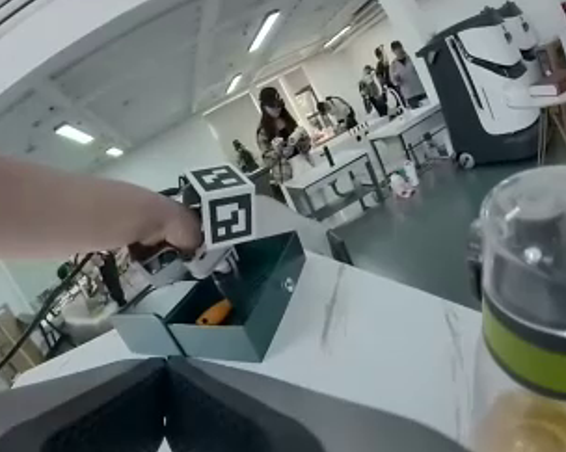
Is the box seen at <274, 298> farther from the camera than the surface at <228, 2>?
No.
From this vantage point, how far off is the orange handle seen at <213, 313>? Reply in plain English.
The z-distance from the camera to the orange handle seen at <213, 313> is 0.38 m.
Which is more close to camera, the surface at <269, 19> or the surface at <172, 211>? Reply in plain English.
In this photo, of the surface at <269, 19> and the surface at <172, 211>, the one closer to the camera is the surface at <172, 211>.
